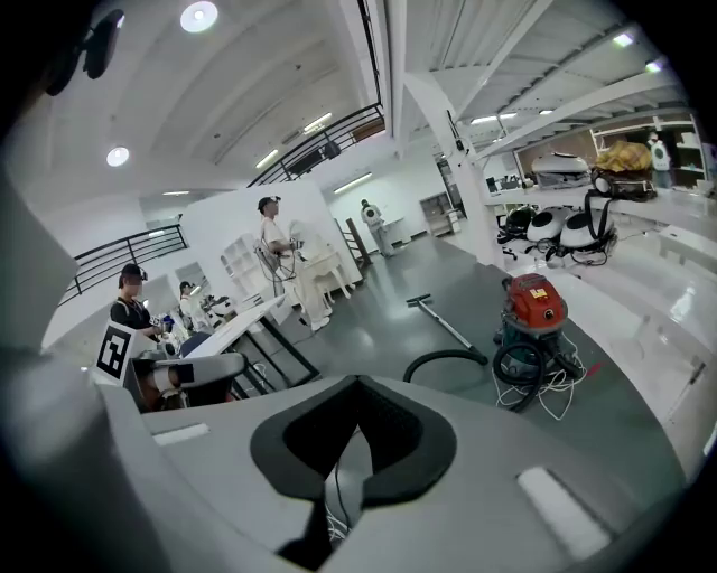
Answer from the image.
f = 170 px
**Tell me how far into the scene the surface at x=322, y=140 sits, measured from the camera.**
132.0 inches

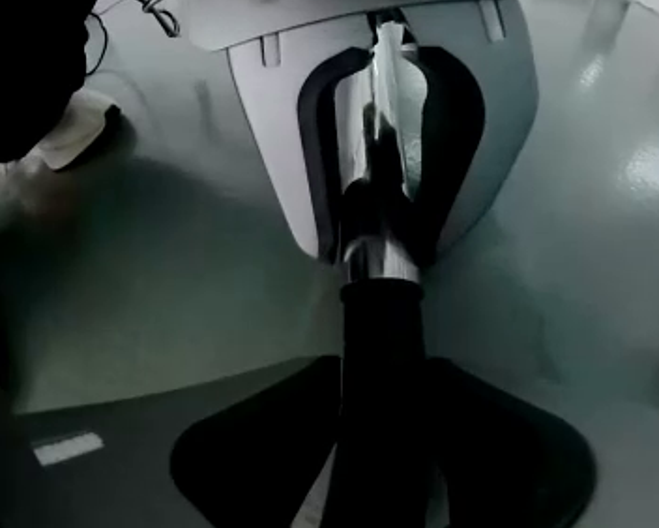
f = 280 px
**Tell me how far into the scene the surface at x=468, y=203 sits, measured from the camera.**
4.3 inches

